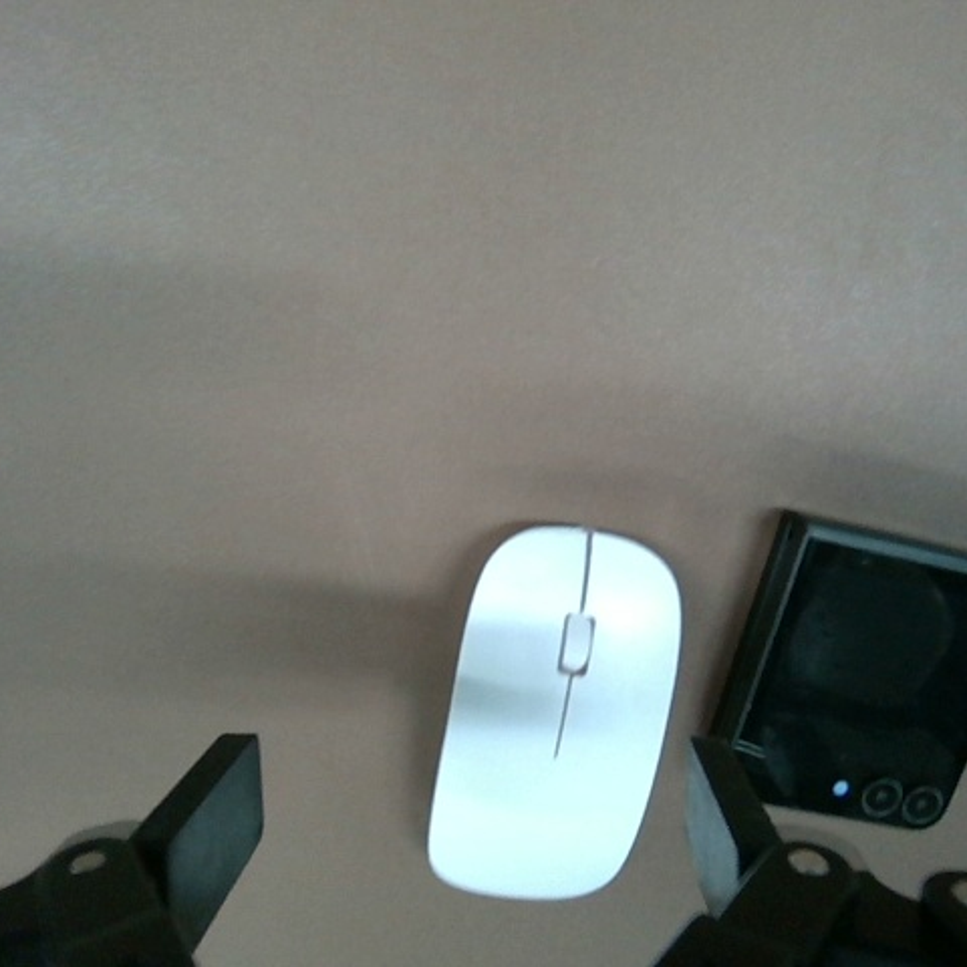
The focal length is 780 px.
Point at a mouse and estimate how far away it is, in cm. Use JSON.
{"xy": [557, 706], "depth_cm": 19.7}
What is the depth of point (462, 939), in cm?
23.7
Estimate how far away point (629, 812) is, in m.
0.210
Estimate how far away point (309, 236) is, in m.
0.187
